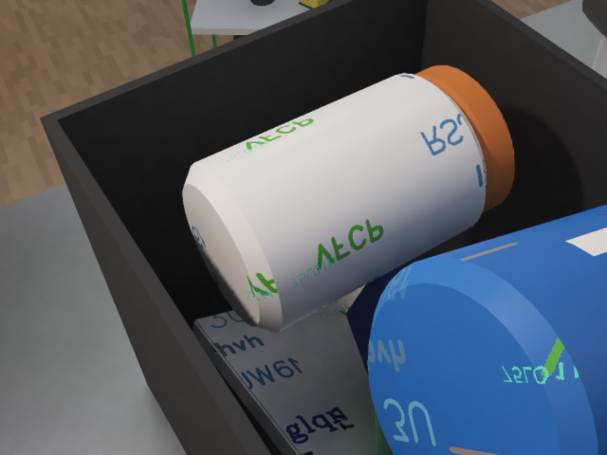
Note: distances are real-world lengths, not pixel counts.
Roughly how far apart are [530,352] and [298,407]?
0.188 meters

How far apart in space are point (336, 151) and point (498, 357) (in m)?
0.110

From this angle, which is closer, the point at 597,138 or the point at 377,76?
the point at 597,138

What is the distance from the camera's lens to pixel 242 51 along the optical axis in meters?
0.327

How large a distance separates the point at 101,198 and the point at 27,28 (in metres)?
2.053

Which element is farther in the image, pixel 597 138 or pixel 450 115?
pixel 597 138

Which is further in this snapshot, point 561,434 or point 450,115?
point 450,115

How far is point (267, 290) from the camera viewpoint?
0.260 m

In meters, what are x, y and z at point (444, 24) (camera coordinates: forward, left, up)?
(0.368, -0.070, 0.101)

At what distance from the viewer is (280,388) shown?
0.359 m

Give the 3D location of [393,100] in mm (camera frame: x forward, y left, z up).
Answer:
(287, -35, 49)

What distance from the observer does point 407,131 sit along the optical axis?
0.915 ft

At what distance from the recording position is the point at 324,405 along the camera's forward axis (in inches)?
13.93

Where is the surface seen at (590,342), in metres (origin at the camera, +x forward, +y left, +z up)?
(0.181, -0.069, -0.028)

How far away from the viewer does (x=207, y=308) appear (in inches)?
17.28

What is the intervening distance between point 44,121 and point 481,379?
0.653ft

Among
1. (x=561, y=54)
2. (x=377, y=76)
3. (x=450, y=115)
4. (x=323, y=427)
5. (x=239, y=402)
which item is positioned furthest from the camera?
(x=239, y=402)

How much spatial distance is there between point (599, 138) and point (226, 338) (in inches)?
7.98

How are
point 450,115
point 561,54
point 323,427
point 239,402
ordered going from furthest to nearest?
point 239,402 → point 323,427 → point 561,54 → point 450,115

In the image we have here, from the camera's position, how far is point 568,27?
0.690 m

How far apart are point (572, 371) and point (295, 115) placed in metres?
0.227

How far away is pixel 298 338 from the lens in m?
0.394

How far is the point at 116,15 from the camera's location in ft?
7.020
